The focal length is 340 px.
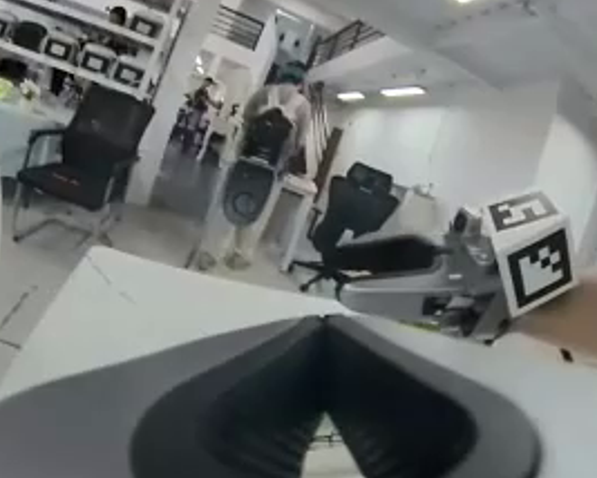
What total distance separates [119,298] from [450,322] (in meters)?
0.433

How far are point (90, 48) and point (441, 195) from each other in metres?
4.386

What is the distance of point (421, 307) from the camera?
0.273m

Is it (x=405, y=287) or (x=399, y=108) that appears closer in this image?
(x=405, y=287)

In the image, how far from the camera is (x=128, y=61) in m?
2.330

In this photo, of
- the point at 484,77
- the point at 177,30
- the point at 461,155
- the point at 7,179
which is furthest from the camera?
the point at 461,155

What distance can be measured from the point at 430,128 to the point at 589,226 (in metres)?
2.699

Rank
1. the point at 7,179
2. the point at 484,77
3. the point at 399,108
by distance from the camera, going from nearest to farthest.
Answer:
1. the point at 7,179
2. the point at 484,77
3. the point at 399,108

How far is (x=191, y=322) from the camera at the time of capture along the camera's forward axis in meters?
0.502

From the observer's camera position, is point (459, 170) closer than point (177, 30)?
No

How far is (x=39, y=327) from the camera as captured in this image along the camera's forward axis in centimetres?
34.4

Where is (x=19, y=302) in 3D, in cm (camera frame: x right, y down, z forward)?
(-129.8, 36.3, 137.5)

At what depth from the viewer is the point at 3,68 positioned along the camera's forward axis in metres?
3.218

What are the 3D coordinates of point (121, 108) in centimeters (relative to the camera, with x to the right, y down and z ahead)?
(-115.0, -79.0, 191.1)

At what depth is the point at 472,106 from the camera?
404.1cm

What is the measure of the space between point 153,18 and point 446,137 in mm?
4010

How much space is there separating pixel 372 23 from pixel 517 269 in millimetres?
3649

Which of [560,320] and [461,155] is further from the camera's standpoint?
[461,155]

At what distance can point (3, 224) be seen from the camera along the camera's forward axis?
1.758 metres

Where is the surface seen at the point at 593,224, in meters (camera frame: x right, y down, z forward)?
(4.038, 0.018, 3.775)

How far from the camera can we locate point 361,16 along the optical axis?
9.708 feet

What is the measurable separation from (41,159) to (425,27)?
12.719 feet

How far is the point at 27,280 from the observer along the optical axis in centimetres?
152.0
